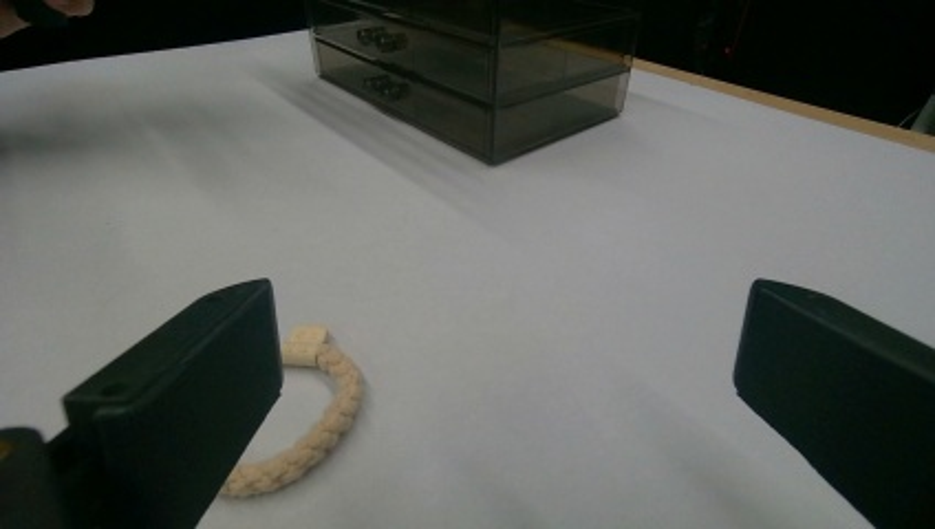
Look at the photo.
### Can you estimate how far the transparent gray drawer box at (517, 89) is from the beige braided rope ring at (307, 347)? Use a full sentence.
The direct distance between the beige braided rope ring at (307, 347) and the transparent gray drawer box at (517, 89) works out to 7in.

